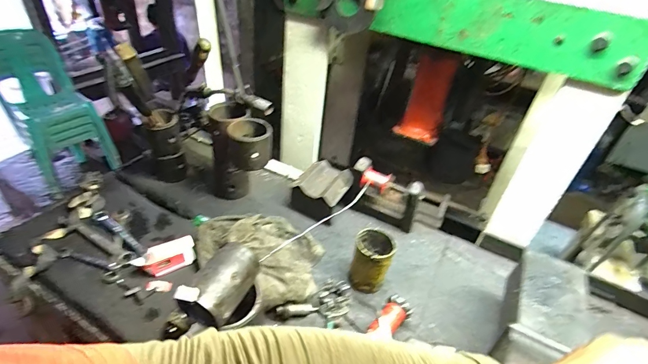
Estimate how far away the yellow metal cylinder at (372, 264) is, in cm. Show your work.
Endpoints: (379, 229), (359, 291)
Real span ≈ 13.2 cm
Span in pixels = √((379 − 359)² + (291 − 229)²) = 65 px
Focal length ≈ 350 px
Depth = focal length × real span / span in pixels = 350 × 13.2 / 65 = 71.1 cm
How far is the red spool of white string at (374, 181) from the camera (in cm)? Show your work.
Endpoints: (362, 173), (390, 184)
Real span ≈ 6.9 cm
Span in pixels = √((390 − 362)² + (184 − 173)²) = 30 px
Depth = focal length × real span / span in pixels = 350 × 6.9 / 30 = 80.5 cm
